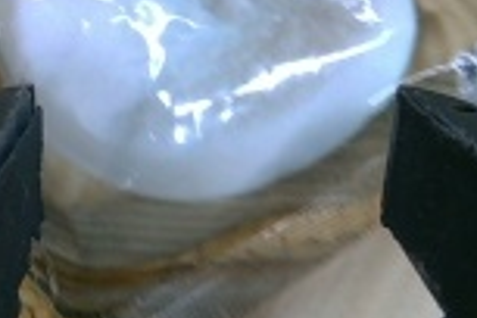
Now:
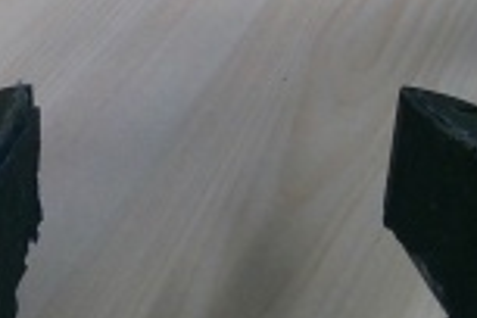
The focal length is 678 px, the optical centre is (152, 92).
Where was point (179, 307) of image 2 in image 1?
out of view
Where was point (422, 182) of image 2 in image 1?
on the gripper
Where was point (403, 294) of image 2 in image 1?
out of view
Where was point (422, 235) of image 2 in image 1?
on the gripper
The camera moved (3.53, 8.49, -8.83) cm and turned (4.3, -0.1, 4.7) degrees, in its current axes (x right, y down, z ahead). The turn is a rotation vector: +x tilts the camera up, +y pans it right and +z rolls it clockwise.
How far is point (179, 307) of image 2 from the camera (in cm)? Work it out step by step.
In image 1: out of view, so can't triangulate
Depth by eye ≈ 15.7 cm
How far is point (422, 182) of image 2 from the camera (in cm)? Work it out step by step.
In image 1: it moves with the camera, so can't triangulate
Depth by eye ≈ 9.4 cm
